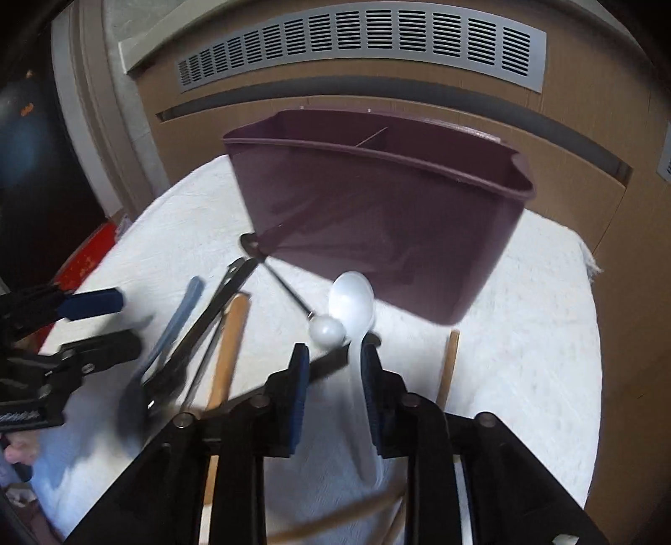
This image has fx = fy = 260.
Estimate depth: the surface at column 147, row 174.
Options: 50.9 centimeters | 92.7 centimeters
50.9 centimeters

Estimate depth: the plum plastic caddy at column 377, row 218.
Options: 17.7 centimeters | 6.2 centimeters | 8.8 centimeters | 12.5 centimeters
12.5 centimeters

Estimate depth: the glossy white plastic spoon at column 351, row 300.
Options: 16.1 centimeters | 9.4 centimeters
16.1 centimeters

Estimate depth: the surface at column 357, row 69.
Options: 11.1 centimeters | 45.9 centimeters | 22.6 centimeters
22.6 centimeters

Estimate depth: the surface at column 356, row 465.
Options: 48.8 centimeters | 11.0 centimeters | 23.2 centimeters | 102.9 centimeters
11.0 centimeters

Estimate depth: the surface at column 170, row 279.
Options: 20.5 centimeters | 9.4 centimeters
20.5 centimeters

